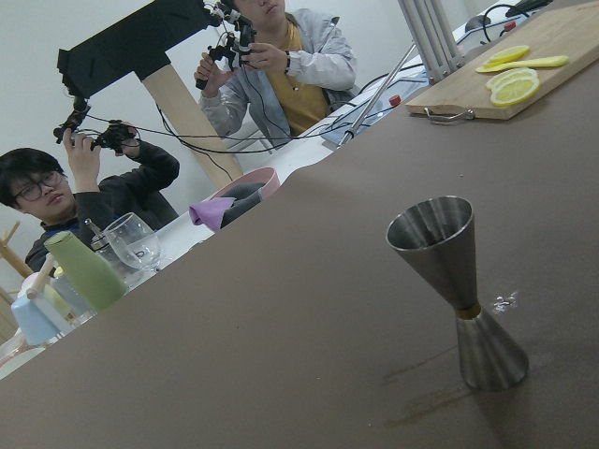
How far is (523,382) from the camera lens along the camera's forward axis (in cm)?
28.6

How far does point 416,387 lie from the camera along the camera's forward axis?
319 mm

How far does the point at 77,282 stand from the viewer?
2.667 feet

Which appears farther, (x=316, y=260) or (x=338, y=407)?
(x=316, y=260)

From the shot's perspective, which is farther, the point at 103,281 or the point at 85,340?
the point at 103,281

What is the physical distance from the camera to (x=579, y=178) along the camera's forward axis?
47.0 cm

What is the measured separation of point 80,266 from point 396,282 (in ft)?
1.994

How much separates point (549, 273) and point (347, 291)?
0.692 ft

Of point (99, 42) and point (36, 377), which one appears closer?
point (36, 377)

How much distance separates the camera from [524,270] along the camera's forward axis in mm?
393

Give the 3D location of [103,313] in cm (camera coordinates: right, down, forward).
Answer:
(-35.5, 15.7, 78.5)

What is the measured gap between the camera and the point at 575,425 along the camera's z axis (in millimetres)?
242

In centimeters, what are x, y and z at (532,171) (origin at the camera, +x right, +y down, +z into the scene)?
(27.7, -6.6, 51.8)

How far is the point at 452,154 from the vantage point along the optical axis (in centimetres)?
64.4

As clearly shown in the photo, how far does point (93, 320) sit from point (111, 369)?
26.2 cm

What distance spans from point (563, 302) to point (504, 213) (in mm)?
153

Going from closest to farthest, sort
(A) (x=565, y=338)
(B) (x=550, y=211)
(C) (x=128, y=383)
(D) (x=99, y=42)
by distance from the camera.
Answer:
(A) (x=565, y=338), (B) (x=550, y=211), (C) (x=128, y=383), (D) (x=99, y=42)

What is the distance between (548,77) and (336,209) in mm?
360

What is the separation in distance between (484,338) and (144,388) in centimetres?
35.0

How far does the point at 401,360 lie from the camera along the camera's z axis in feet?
1.171

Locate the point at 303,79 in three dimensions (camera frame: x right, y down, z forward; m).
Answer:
(0.012, -0.468, 1.384)

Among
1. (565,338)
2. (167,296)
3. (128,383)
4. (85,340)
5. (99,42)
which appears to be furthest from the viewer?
(99,42)

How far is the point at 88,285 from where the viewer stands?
0.817 meters
